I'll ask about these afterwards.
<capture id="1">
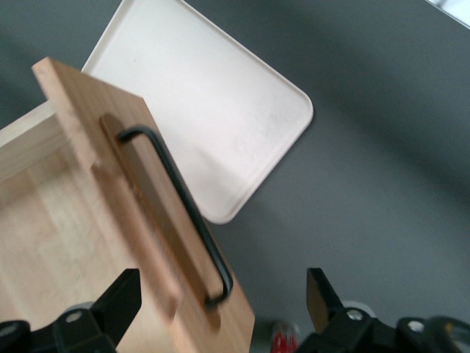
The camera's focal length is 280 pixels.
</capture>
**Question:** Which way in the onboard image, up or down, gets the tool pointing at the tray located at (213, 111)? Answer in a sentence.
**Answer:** Judging by the wrist camera, the tool tip reaches alignment with the tray located at (213, 111) by moving up.

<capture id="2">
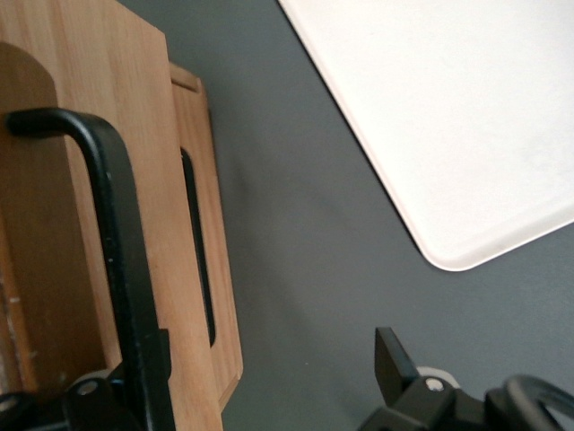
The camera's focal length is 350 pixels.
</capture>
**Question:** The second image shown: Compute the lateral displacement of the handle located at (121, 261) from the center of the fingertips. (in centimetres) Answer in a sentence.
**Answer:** Taken left-right from the claw, the handle located at (121, 261) is located 4.3 centimeters left.

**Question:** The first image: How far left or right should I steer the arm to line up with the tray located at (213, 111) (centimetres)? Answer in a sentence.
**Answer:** The lateral offset of the tray located at (213, 111) from the gripper fingertips is 3.5 centimeters left.

